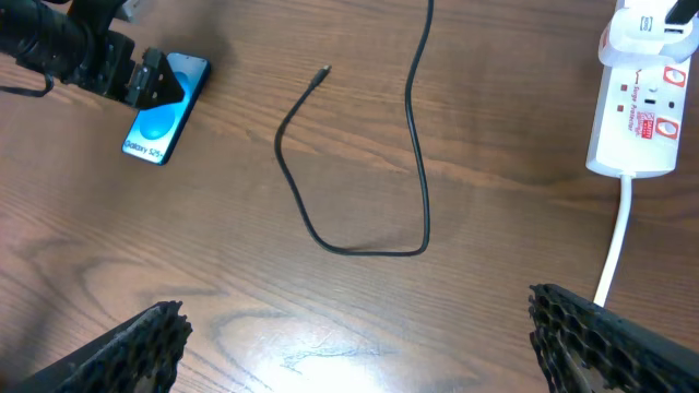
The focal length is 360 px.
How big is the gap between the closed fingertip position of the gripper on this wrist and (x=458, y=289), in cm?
28.2

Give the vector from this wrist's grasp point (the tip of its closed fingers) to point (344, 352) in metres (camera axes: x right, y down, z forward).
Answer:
(-0.001, 0.124, 0.261)

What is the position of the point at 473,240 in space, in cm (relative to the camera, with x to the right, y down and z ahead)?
(12.8, 4.6, 35.6)

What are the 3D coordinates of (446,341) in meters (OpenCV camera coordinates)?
(0.096, 0.141, 0.338)

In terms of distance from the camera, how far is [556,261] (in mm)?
335

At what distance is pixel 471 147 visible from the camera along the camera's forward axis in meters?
0.38

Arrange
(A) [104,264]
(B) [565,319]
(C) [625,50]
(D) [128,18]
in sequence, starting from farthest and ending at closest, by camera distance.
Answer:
(A) [104,264] > (D) [128,18] > (C) [625,50] > (B) [565,319]

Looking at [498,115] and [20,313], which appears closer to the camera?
[498,115]

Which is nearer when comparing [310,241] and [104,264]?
[310,241]

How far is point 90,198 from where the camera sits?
47.1 centimetres

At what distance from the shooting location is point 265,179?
0.42 meters

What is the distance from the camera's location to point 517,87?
0.38m

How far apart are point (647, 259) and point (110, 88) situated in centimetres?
54.1

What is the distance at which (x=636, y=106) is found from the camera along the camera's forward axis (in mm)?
328

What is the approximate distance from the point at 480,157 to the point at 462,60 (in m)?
0.12

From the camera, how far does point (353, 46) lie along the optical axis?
0.44 metres

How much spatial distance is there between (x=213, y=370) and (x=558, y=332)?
0.39 meters

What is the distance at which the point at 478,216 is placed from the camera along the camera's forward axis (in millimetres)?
360

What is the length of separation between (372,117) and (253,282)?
0.757 feet

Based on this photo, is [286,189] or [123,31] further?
[123,31]

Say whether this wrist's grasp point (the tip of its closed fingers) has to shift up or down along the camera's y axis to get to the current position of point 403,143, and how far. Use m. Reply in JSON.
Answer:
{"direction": "up", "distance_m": 0.092}

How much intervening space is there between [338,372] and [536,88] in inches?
14.28

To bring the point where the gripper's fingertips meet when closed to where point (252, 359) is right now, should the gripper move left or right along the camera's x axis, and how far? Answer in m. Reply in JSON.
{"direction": "left", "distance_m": 0.099}

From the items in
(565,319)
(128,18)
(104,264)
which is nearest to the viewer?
(565,319)

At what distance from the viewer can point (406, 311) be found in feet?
1.16

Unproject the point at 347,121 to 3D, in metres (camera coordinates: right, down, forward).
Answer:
(0.002, -0.086, 0.417)

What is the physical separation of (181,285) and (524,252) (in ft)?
1.23
